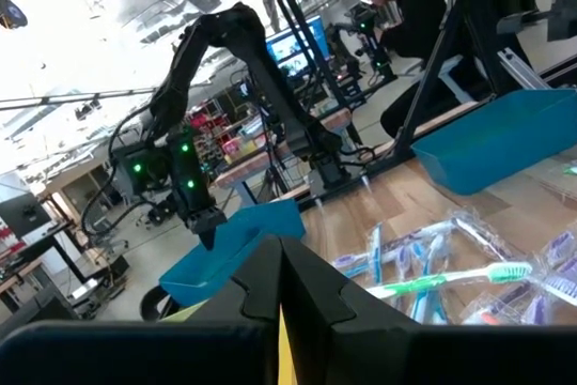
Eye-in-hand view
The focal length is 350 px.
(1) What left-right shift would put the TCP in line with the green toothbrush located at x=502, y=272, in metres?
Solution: From here, 0.220m right.
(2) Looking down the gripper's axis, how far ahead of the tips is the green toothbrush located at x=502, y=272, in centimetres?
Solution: 17.6cm or so.
